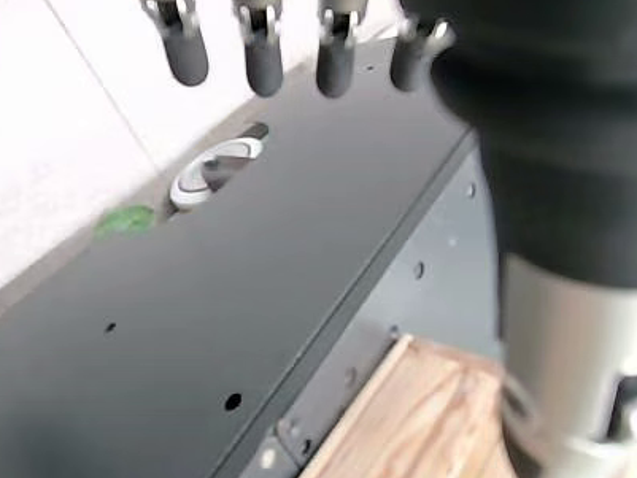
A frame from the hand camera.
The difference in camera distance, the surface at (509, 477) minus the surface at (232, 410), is -6.3 cm.
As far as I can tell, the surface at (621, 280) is 6.1 cm from the camera.
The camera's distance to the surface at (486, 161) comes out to 6.7 cm.
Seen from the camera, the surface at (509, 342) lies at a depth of 7.8 cm.
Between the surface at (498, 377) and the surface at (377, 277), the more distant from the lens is the surface at (377, 277).
